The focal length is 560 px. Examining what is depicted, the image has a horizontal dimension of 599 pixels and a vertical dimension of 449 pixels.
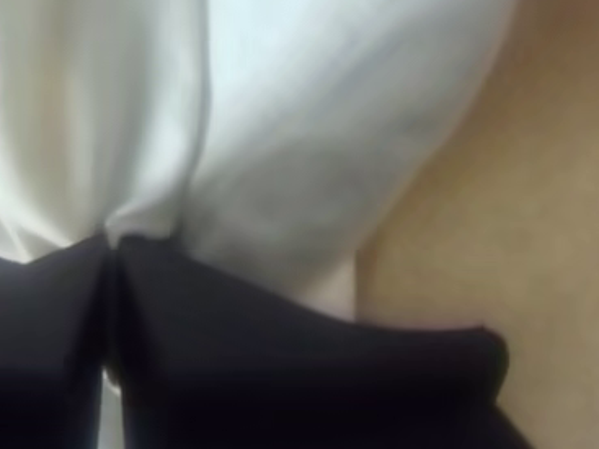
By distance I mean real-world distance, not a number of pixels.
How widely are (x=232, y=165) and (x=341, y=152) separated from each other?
0.075 ft

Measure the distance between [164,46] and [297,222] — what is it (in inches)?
1.80

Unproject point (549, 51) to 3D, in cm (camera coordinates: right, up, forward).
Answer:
(6.1, 3.5, 11.9)

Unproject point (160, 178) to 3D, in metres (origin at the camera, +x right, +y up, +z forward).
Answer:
(-0.028, 0.009, 0.113)

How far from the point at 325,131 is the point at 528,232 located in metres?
0.06

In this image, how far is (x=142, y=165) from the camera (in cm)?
11.1

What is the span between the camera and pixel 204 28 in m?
0.11

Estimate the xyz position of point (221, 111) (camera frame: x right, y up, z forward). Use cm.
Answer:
(-1.6, 2.3, 11.2)

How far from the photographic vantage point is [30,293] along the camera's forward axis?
6.4cm

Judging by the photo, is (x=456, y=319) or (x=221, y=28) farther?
(x=456, y=319)

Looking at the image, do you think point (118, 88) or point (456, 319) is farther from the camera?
point (456, 319)

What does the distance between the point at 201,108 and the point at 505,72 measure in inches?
2.73

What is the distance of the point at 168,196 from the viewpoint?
0.11m

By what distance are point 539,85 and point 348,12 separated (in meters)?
0.05

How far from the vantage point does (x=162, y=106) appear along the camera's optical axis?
0.357ft

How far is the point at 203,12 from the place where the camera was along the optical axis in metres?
0.11

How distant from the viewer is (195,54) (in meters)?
0.11

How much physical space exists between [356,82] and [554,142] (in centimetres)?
5.3

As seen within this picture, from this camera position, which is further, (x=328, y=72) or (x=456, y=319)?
(x=456, y=319)

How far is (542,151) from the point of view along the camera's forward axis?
0.12 meters

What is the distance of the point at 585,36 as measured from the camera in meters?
0.12
